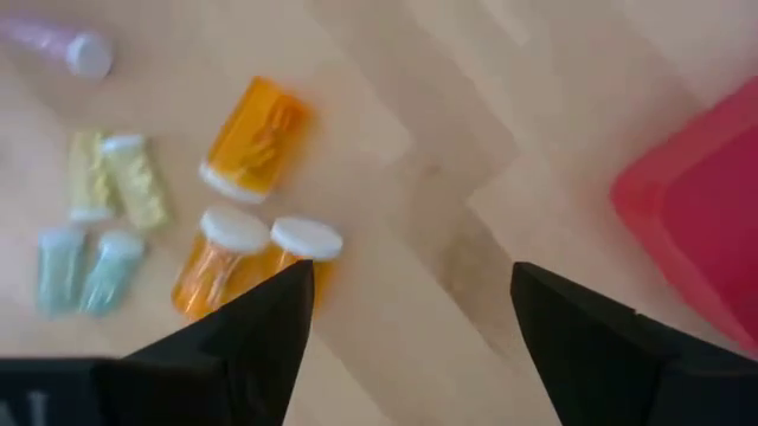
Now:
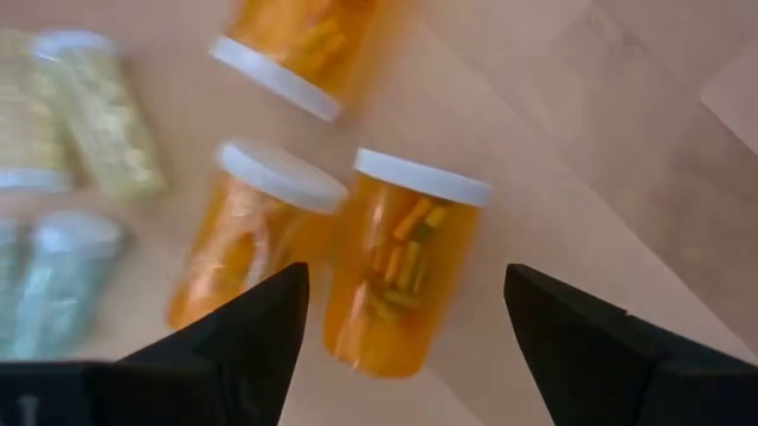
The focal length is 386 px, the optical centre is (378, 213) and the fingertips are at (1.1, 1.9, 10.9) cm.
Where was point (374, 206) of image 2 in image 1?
[280, 254]
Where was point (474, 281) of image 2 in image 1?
[341, 294]
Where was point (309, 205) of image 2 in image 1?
[245, 252]
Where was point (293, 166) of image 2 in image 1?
[240, 226]
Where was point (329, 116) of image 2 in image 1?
[259, 201]
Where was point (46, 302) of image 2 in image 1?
[101, 280]
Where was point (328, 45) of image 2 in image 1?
[264, 156]
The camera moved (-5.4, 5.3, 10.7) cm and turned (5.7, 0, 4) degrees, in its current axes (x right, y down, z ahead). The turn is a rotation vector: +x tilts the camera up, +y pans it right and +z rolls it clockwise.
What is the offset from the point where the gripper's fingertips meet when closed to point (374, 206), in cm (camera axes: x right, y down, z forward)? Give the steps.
In image 1: (280, 254)
Lens distortion: small
With the camera's turn undone = (280, 254) rotated by (-5.7, 0, -4) degrees = (283, 300)
Parallax in y = 300 - 206 = 94 px
Pixels from centre = 300 - 213 = 87 px
Depth = (focal length · move down - pixels from centre · move ahead) / parallax = (386 · 5.3 - 87 · 10.7) / 94 = (2045.8 - 930.9) / 94 = 1114.9 / 94 = 11.9 cm
Right of the camera = (x - centre x) · depth / focal length = (374 - 378) · 11.9 / 386 = -0.1 cm
Down from the camera = (y - centre y) · depth / focal length = (206 - 213) · 11.9 / 386 = -0.2 cm
Offset = (right, down, depth) - fingertips = (-0.1, -0.2, 11.9) - (1.1, 1.9, 10.9) = (-1.2, -2.1, 1.0) cm
Between the fingers? no
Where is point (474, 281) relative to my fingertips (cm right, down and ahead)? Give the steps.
In image 1: (341, 294)
Lens distortion: small
With the camera's turn undone = (341, 294) rotated by (-5.7, 0, -4) degrees = (347, 338)
Parallax in x = 347 - 474 = -127 px
Pixels from centre = 347 - 378 = -31 px
Depth = (focal length · move right - pixels from centre · move ahead) / parallax = (386 · (-5.4) - (-31) · 10.7) / (-127) = (-2084.4 - (-331.7)) / (-127) = -1752.7 / (-127) = 13.8 cm
Right of the camera = (x - centre x) · depth / focal length = (474 - 378) · 13.8 / 386 = 3.4 cm
Down from the camera = (y - centre y) · depth / focal length = (281 - 213) · 13.8 / 386 = 2.4 cm
Offset = (right, down, depth) - fingertips = (3.4, 2.4, 13.8) - (1.1, 1.9, 10.9) = (2.3, 0.5, 2.9) cm
Between the fingers? no
